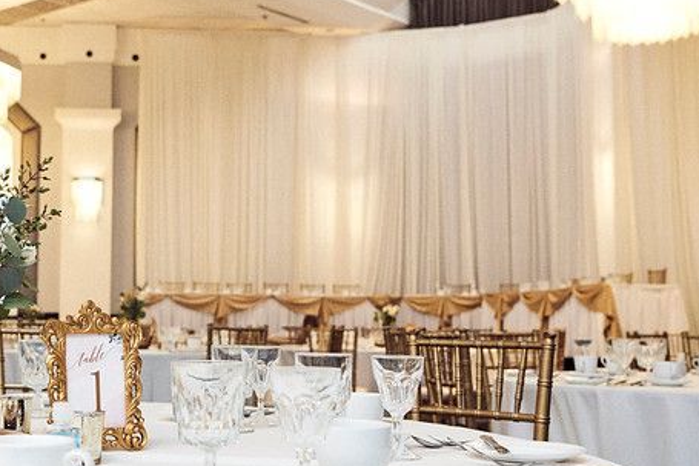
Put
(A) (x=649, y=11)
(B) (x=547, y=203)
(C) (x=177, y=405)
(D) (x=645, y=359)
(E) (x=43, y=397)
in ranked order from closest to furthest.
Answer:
(C) (x=177, y=405) < (E) (x=43, y=397) < (D) (x=645, y=359) < (A) (x=649, y=11) < (B) (x=547, y=203)

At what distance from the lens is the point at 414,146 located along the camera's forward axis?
12637 mm

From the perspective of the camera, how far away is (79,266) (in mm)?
11917

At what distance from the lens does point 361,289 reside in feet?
40.7

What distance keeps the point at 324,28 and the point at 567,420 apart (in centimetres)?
936

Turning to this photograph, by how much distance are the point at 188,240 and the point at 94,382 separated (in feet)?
34.5

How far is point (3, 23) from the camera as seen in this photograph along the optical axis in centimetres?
1201

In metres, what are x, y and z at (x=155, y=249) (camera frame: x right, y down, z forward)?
(-2.15, 0.19, 12.17)

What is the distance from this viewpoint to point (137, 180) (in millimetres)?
12298

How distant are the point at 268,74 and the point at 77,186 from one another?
2.54 meters

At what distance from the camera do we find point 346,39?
12794 millimetres

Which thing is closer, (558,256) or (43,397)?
(43,397)

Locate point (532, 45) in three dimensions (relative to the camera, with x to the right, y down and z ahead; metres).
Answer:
(1.87, -1.96, 11.93)

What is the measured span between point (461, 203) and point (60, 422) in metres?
10.7

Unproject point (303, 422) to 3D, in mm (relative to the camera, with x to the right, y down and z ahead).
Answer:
(-60, 241, 1423)

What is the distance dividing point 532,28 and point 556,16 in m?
0.38

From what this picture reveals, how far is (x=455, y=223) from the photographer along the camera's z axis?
12.4 m

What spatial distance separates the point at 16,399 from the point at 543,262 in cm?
1012

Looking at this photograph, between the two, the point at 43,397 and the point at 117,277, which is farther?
the point at 117,277

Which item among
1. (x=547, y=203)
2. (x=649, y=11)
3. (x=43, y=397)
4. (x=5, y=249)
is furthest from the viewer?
(x=547, y=203)

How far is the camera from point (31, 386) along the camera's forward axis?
2.02m

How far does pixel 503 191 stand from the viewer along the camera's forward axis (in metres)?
12.1

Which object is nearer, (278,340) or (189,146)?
(278,340)
